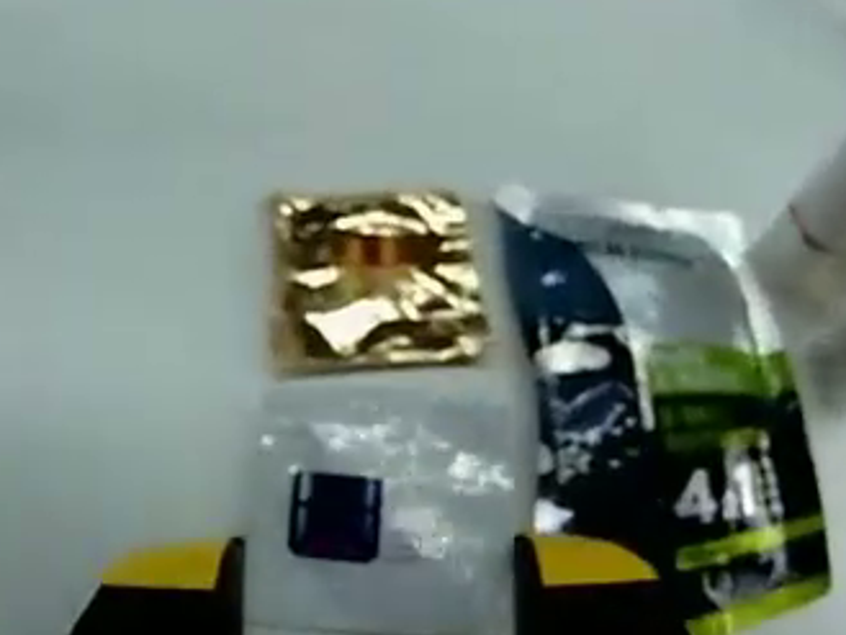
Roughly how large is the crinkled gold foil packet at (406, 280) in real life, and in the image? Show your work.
Real size ≈ 6.3 cm
Opposite edges: (276, 285), (479, 278)
Size in pixels = √((479 - 276)² + (285 - 278)²) = 203 px
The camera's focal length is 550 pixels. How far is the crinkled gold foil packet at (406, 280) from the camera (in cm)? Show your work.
Distance from the camera = focal length · real size / size in pixels = 550 · 6.3 / 203 = 17.1 cm
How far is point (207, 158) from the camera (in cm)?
18.5
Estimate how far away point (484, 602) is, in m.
0.121
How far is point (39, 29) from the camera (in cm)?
22.5
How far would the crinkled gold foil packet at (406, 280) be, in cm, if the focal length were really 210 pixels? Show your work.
Distance from the camera = focal length · real size / size in pixels = 210 · 6.3 / 203 = 6.5 cm
